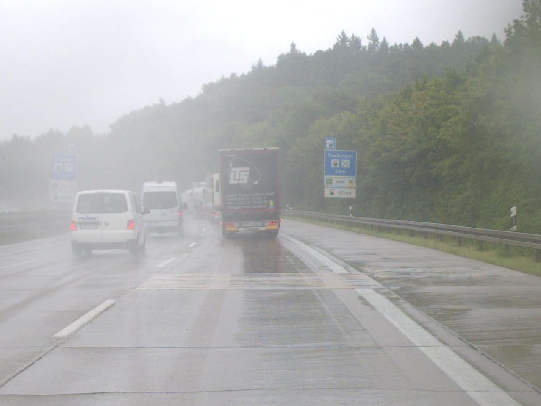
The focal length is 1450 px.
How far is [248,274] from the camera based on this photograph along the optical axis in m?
62.3

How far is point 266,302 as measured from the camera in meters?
62.2

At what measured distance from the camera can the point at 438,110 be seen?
76.9 m

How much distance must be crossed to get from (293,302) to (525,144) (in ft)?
42.6

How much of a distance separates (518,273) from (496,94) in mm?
33800

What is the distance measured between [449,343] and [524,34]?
1924 inches

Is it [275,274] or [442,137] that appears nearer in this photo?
[275,274]

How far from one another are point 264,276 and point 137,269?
74.4 feet

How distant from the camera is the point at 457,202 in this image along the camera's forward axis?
242 feet

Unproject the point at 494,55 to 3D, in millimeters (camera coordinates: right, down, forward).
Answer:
(12171, -7968, 78922)

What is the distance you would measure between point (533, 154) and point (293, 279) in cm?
1263

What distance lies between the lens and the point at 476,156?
70.2 m

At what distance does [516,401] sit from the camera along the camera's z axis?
1102 centimetres

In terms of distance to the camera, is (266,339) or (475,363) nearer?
(475,363)

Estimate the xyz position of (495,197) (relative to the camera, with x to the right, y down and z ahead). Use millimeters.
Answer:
(9907, -245, 63806)

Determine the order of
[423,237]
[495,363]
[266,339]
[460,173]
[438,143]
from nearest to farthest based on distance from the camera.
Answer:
1. [495,363]
2. [423,237]
3. [266,339]
4. [460,173]
5. [438,143]

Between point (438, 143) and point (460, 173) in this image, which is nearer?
point (460, 173)

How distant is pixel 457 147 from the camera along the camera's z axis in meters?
73.2

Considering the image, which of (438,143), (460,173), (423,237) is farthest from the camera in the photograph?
(438,143)

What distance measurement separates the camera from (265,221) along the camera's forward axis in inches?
2462

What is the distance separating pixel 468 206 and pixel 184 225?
562 inches

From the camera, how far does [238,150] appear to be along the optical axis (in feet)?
204

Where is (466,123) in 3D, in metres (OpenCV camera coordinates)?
(9.79, -3.91, 72.43)
